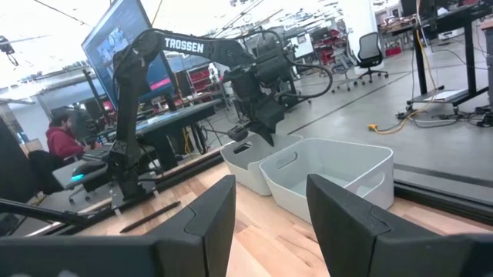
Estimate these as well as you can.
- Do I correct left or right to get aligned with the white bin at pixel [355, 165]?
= right
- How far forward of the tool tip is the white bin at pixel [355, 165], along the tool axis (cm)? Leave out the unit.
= 29.2
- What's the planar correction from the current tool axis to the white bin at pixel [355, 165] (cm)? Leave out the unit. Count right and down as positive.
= [17.5, 13.6]
